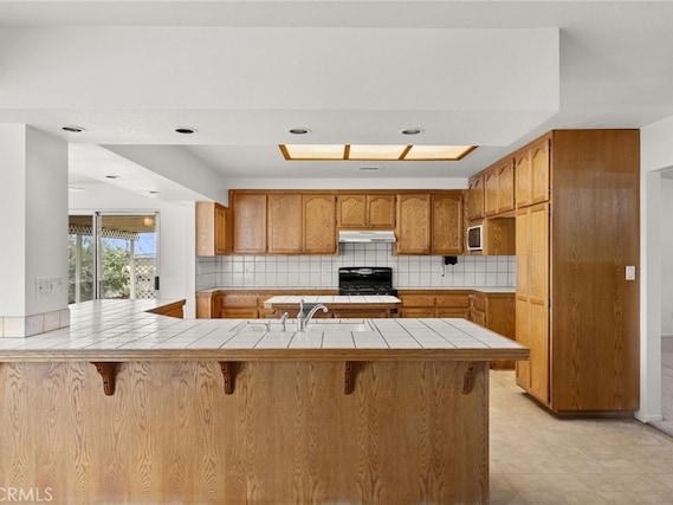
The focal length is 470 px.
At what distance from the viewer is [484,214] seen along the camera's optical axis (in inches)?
212

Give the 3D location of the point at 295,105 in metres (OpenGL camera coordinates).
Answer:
(-0.18, 0.65, -2.10)

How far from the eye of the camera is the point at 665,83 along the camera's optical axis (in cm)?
273

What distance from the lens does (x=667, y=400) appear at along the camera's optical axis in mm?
4212

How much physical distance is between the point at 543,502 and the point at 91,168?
3628 mm

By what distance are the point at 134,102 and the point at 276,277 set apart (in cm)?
447

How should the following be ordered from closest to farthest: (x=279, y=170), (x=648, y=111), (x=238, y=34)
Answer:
1. (x=238, y=34)
2. (x=648, y=111)
3. (x=279, y=170)

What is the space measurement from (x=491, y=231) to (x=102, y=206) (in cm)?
469

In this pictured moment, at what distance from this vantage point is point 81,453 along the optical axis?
2.39 metres

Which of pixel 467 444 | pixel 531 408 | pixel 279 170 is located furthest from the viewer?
pixel 279 170

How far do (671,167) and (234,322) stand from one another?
328cm

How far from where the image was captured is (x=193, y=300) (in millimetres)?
5585

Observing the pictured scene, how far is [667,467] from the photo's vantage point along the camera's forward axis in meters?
2.92

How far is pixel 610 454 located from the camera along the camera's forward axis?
3100mm

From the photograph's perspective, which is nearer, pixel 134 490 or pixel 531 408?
pixel 134 490

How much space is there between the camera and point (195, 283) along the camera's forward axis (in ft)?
18.5

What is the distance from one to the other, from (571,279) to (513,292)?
161cm

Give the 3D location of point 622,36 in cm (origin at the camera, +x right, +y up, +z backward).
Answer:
(128, 97, -211)

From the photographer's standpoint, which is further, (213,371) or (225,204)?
(225,204)

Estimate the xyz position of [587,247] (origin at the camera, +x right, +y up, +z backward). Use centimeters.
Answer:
(197, 4, -370)

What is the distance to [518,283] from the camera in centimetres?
440

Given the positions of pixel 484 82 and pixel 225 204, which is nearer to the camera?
pixel 484 82

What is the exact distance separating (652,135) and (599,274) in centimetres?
111
